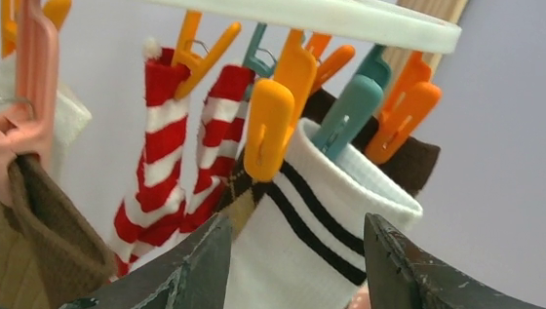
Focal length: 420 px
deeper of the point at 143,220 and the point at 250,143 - the point at 143,220
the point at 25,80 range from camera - 127mm
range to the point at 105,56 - 494mm
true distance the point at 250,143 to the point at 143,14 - 388mm
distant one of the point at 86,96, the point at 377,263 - the point at 86,96
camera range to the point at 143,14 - 496mm
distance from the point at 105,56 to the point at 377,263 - 459mm
